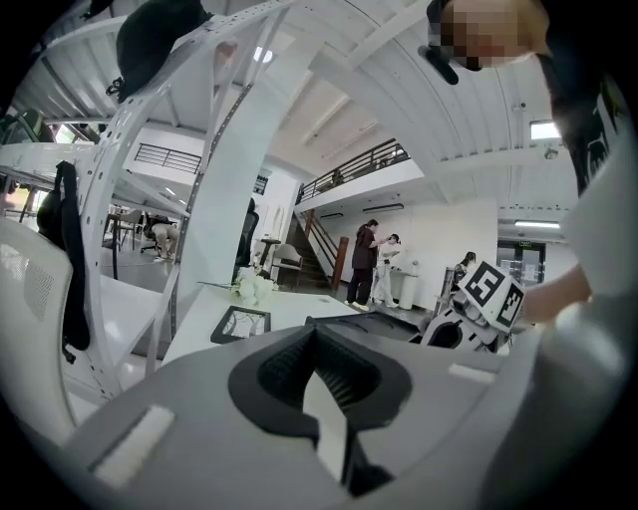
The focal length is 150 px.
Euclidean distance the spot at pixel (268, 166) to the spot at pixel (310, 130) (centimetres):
226
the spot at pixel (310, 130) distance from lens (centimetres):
509
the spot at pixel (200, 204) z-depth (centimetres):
49
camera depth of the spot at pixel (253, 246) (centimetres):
255
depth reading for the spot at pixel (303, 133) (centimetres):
536
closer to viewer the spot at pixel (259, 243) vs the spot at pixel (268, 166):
spot at pixel (259, 243)
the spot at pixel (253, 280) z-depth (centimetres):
45
